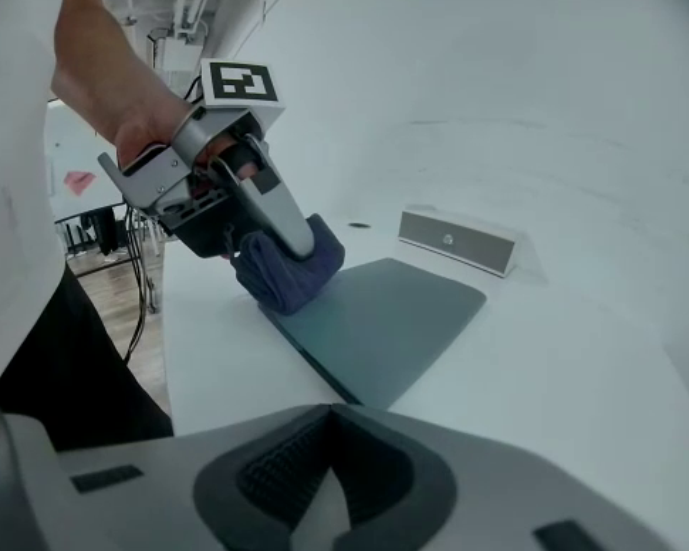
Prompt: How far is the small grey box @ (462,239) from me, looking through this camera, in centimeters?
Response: 36.4cm.

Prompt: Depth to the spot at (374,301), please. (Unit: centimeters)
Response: 19.1cm.

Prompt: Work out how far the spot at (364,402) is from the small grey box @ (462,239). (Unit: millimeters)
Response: 351mm.

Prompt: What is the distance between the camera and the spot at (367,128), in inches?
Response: 23.2in.

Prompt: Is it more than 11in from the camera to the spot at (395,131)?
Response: Yep.

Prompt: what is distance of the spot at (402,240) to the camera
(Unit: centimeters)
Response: 46.9cm.

